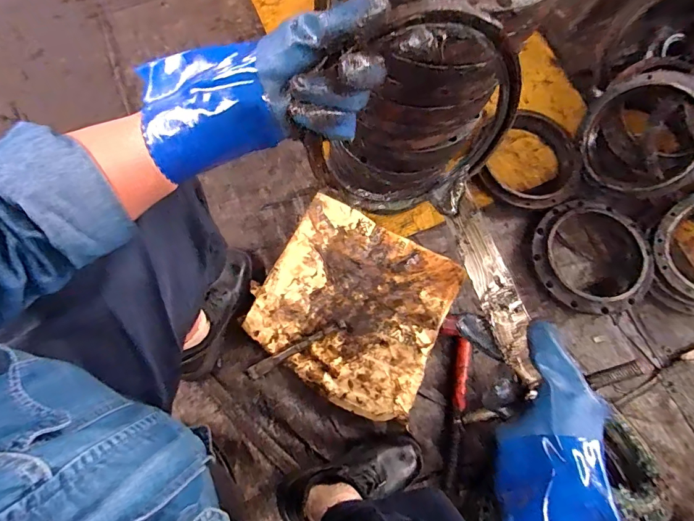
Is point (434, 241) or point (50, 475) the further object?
point (434, 241)

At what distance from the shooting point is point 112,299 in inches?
14.77

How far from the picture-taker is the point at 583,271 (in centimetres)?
82.1

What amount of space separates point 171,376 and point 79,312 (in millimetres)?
139

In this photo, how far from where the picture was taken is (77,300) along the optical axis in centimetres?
36.0

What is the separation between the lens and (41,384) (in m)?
0.28

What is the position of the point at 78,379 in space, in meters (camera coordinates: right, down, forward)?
(-0.211, 0.093, 0.304)

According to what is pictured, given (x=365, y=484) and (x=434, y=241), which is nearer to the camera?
(x=365, y=484)

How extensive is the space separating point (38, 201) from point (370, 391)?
58.3 cm

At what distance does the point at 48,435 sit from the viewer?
228 mm

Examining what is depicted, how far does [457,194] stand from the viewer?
402 millimetres

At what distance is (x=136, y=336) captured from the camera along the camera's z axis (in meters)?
0.41

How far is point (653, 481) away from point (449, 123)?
0.64 metres

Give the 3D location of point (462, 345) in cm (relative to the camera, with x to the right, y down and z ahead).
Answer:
(23.0, 16.8, 76.8)

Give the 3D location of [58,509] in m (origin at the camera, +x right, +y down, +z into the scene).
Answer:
(-0.153, 0.132, 0.206)

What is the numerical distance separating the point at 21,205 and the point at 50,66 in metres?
0.97

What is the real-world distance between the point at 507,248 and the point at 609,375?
57.7 cm

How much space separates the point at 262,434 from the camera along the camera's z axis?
2.363 ft

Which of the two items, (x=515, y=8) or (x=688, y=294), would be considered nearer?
(x=515, y=8)

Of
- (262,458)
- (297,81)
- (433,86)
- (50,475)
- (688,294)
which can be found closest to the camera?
(50,475)

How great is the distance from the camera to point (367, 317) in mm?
778

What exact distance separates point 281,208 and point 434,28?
614mm

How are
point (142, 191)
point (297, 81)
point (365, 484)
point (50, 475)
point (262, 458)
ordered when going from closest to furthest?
point (50, 475)
point (297, 81)
point (142, 191)
point (365, 484)
point (262, 458)
